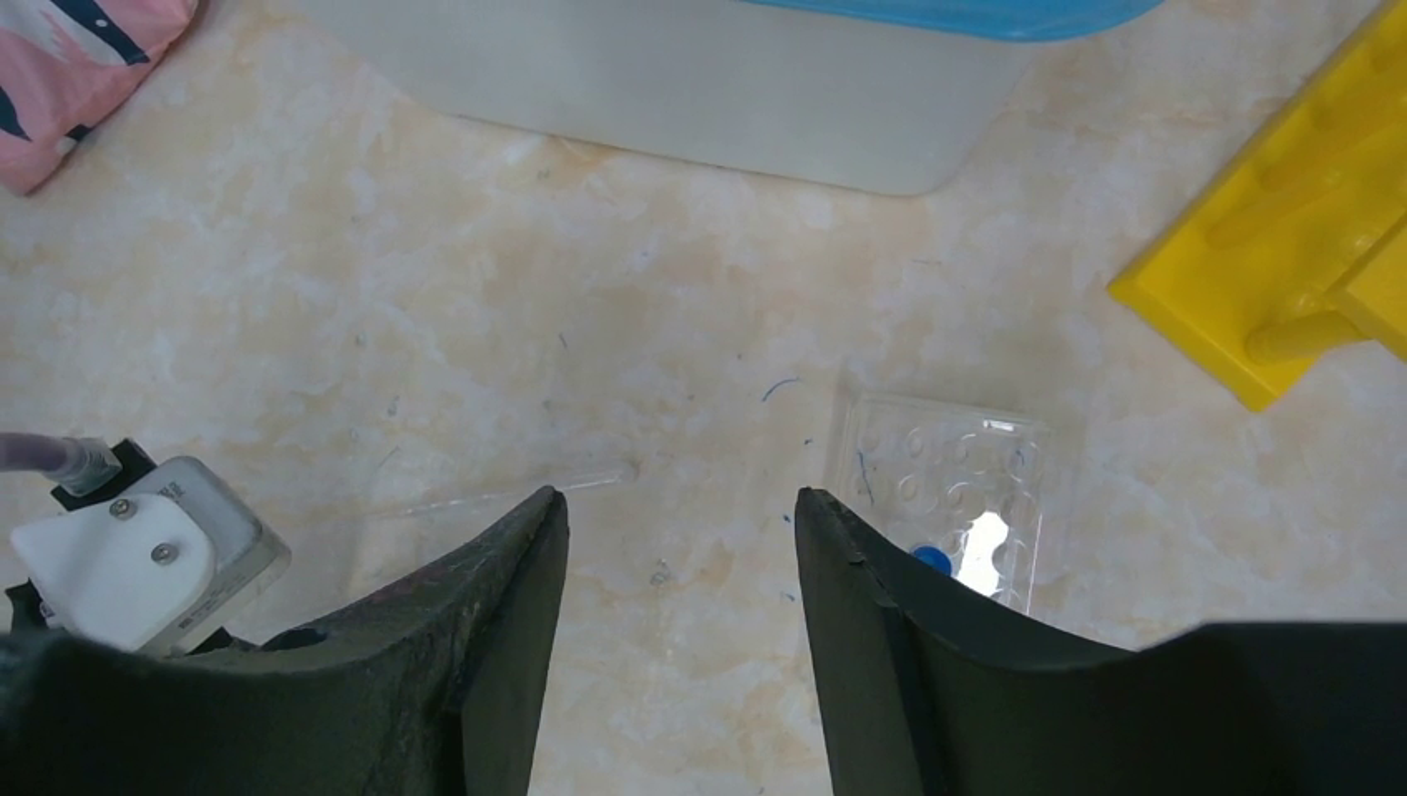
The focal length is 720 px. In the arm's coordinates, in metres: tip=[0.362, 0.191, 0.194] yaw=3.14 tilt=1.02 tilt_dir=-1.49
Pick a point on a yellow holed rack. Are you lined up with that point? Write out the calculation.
Yellow holed rack: pixel (1268, 282)
Spot straight below the gripper: (748, 506)
Gap right in the image ≈ 0.213 m
Gap up in the image ≈ 0.089 m
Image right, in the arm's axes = (cos(yaw), sin(yaw)) = (cos(3.14), sin(3.14)) = (-1.000, 0.002)
Image up, in the arm's axes = (-sin(yaw), cos(yaw)) = (-0.002, -1.000)
Move = gap right × image right + gap up × image up = 0.213 × (-1.000, 0.002) + 0.089 × (-0.002, -1.000) = (-0.213, -0.089) m
Target = tip + move = (0.362, 0.191) + (-0.213, -0.089) = (0.149, 0.102) m
Length of the move = √((-0.213)² + (-0.089)²) = 0.231 m
Lined up (within 0.02 m)? 0.231 ≥ 0.02, so no
